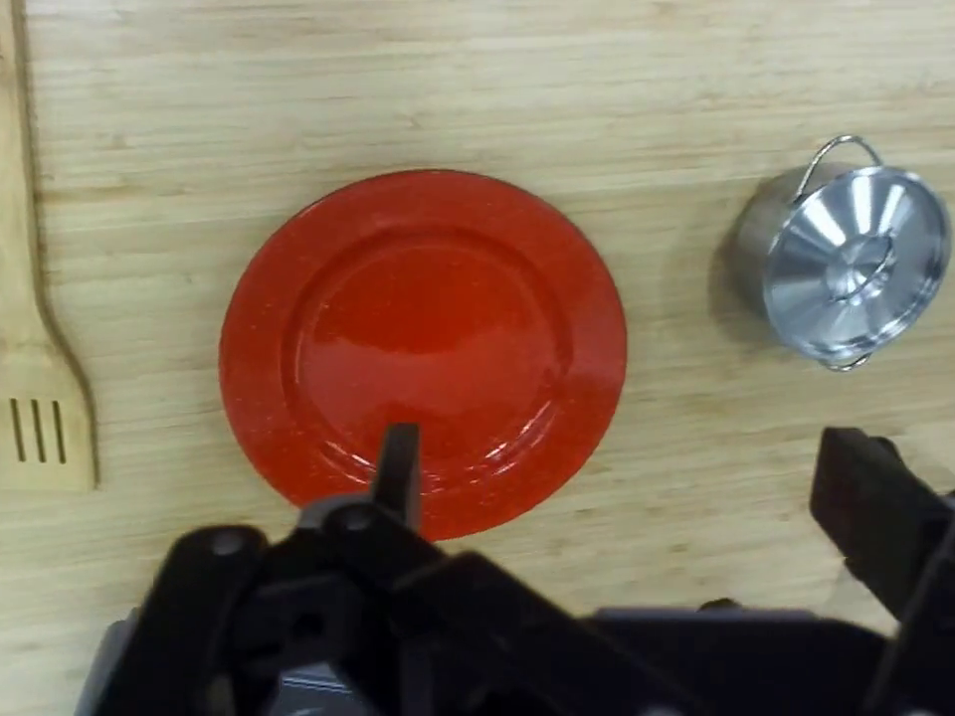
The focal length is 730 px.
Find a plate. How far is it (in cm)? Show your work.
Pixel: (428, 314)
Edges: (232, 301), (618, 398)
Size in pixels = sqrt((618 - 232)^2 + (398 - 301)^2) = 398 px
Actual size ≈ 25.3 cm
Depth = focal length * actual size / size in pixels = 730 * 25.3 / 398 = 46.4 cm
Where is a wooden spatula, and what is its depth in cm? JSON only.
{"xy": [38, 419], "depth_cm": 45.3}
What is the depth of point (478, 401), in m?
0.495
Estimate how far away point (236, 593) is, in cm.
9.8
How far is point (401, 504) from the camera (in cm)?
12.6
